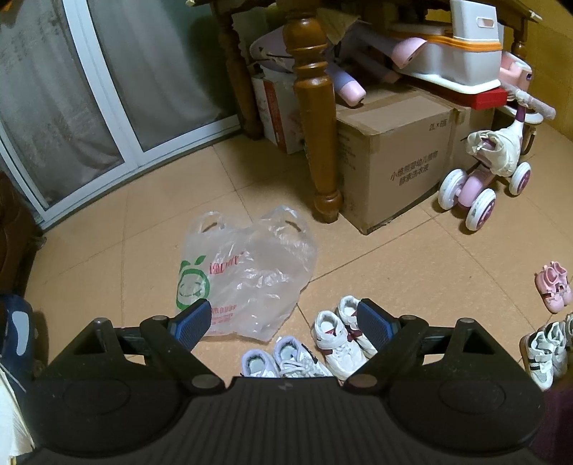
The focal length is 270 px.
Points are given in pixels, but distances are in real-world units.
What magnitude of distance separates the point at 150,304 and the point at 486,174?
1049 mm

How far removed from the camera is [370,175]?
0.580 meters

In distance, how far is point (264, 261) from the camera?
59.9 centimetres

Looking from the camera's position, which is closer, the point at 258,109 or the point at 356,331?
the point at 356,331

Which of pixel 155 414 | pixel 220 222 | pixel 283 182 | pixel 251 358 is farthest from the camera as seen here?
pixel 283 182

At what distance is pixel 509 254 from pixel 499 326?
247mm

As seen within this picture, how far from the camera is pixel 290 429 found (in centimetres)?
4.4

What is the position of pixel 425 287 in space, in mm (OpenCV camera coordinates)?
(347, 121, 589)

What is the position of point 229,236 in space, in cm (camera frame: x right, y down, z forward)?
(-13.3, -0.3, 64.3)

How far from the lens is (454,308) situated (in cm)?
53.2

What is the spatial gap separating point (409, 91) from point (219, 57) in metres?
0.940

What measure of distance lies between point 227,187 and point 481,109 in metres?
0.960

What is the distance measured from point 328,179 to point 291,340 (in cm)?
40.0

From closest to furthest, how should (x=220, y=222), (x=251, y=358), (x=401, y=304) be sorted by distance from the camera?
(x=251, y=358) → (x=401, y=304) → (x=220, y=222)

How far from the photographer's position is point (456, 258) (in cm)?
62.2

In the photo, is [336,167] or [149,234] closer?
[336,167]

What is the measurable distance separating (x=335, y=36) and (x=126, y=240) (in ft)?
3.254

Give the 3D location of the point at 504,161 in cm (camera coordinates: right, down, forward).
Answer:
(57.1, -19.7, 50.0)

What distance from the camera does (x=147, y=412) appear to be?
4.4cm

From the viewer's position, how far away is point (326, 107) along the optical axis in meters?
0.521

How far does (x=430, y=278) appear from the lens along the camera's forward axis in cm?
60.3

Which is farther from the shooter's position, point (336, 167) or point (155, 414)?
point (336, 167)

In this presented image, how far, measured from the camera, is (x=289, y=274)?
2.012 feet
